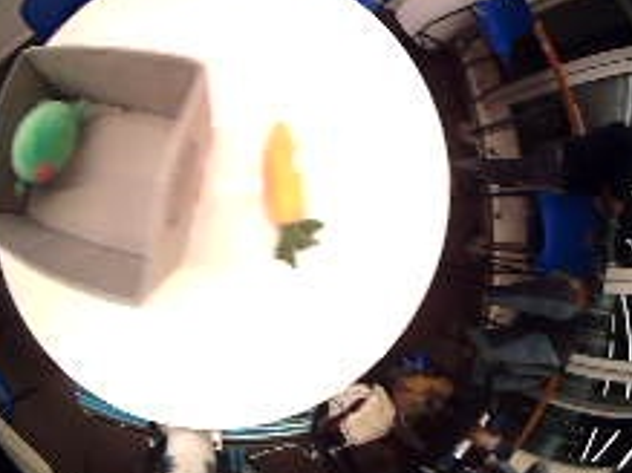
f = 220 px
Prompt: quick check: the point at (220, 73) or the point at (442, 307) closer to cam?
Response: the point at (220, 73)

Prompt: Please tell me the depth of the point at (330, 139) as seen from the camera.
Response: 0.370 metres

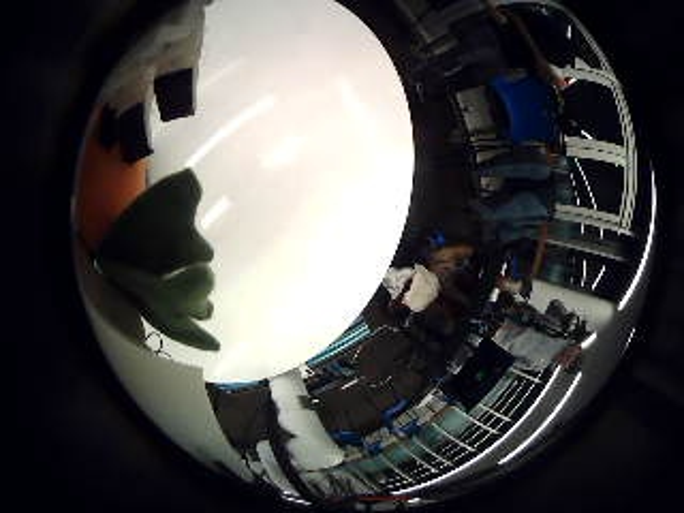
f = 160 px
Prompt: quick check: the point at (276, 189) or the point at (417, 306) closer to cam?
Response: the point at (276, 189)

Prompt: Please tell me the depth of the point at (473, 105) as seen from the camera.
Response: 1.545 metres

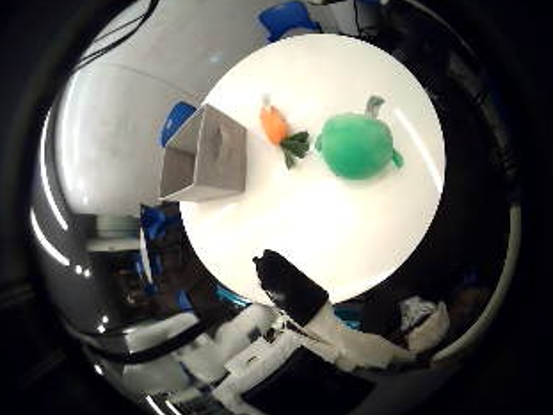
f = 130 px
Prompt: quick check: the point at (216, 186) or the point at (176, 268) closer to cam?
Response: the point at (216, 186)

Prompt: Please tell me the depth of the point at (168, 285) as seen from the camera.
Response: 3.126 metres

